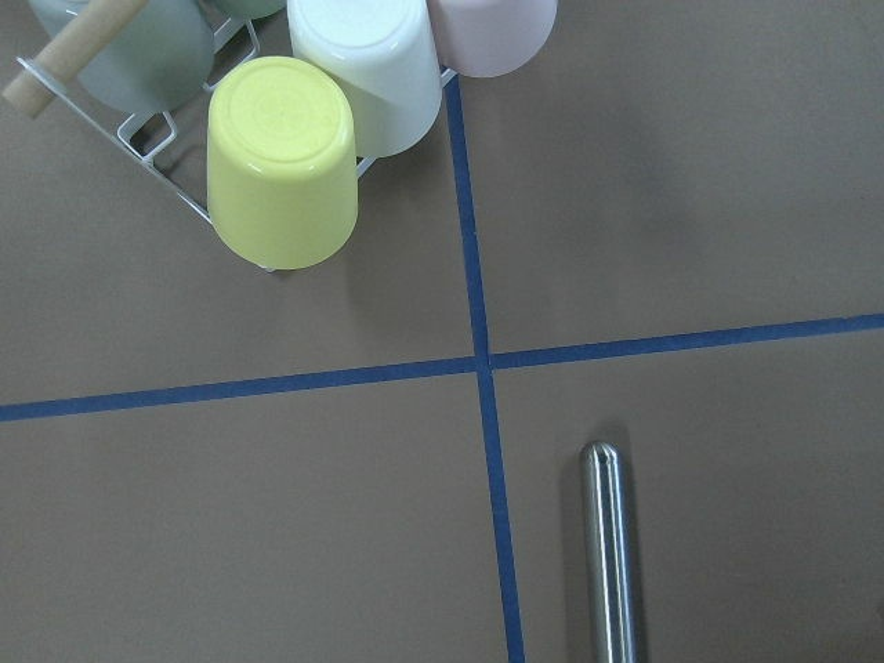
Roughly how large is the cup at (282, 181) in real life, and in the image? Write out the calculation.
Real size ≈ 9.7 cm
Edges: (282, 57), (282, 268)
Apparent size = 268 - 57 = 211 px
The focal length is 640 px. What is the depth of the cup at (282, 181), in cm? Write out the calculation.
Distance = focal length * real size / apparent size = 640 * 9.7 / 211 = 29.4 cm
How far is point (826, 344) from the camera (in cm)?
40.7
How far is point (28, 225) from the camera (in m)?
0.411
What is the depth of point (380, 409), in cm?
40.2
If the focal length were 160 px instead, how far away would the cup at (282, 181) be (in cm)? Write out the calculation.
Distance = focal length * real size / apparent size = 160 * 9.7 / 211 = 7.4 cm
